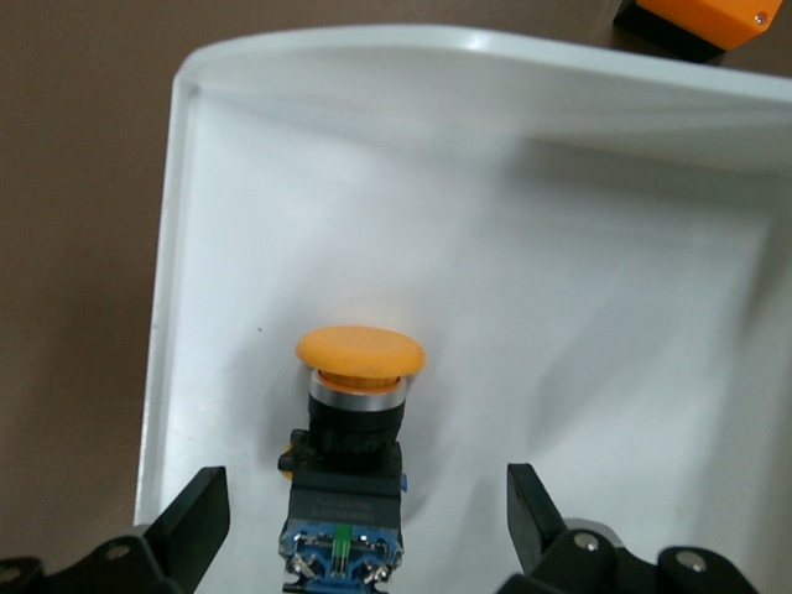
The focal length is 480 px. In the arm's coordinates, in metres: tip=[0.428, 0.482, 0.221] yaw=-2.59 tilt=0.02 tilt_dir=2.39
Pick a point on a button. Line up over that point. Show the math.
Button: at (357, 427)
Spot straight below the gripper: (367, 473)
Gap right in the image: about -0.002 m
Gap up in the image: about 0.023 m
Image right, in the arm's axes = (cos(yaw), sin(yaw)) = (cos(-2.59), sin(-2.59)) = (-0.852, -0.524)
Image up, in the arm's axes = (-sin(yaw), cos(yaw)) = (0.524, -0.852)
Move = gap right * image right + gap up * image up = -0.002 * (-0.852, -0.524) + 0.023 * (0.524, -0.852) = (0.014, -0.019) m
Goal = tip + move = (0.428, 0.482) + (0.014, -0.019) = (0.442, 0.463) m
Distance to move = sqrt(0.014^2 + (-0.019)^2) = 0.024 m
Lined up before the move (within 0.02 m)? 0.024 >= 0.02, so no
